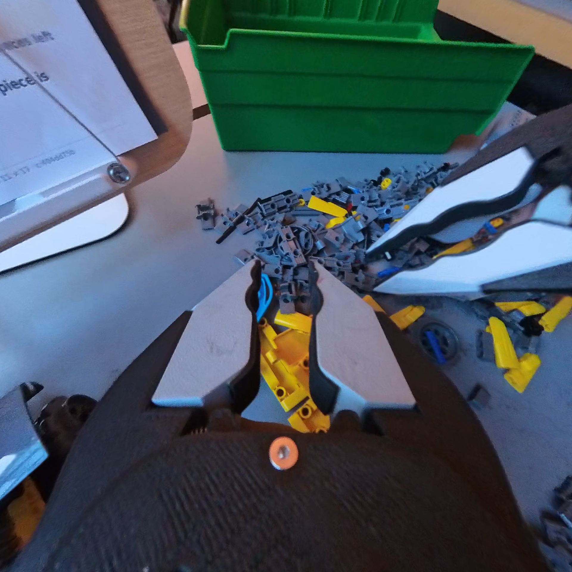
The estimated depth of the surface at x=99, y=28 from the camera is 0.132 meters.
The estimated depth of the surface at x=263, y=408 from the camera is 0.163 meters.
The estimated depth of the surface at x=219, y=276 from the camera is 0.203 meters.
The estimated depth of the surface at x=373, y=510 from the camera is 0.043 meters.
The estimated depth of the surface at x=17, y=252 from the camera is 0.196 meters.
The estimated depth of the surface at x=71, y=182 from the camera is 0.136 meters.
